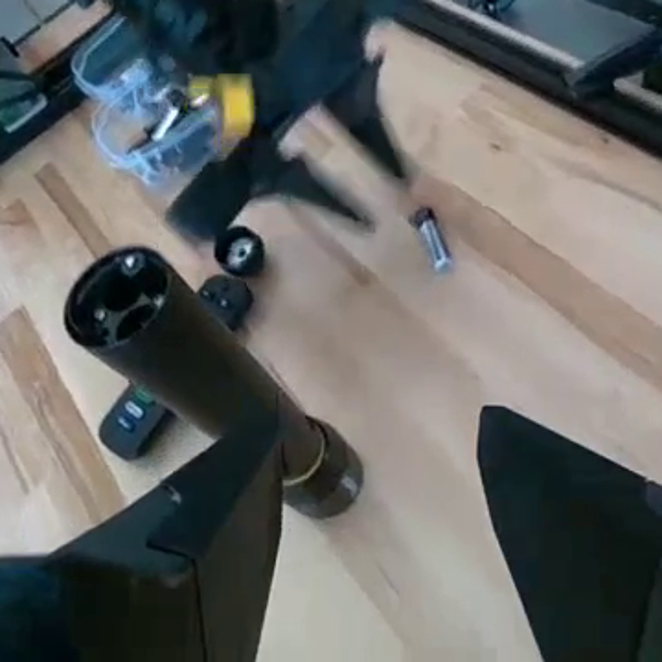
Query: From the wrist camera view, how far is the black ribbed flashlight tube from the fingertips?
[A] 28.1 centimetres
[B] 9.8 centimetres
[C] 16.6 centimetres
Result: [B] 9.8 centimetres
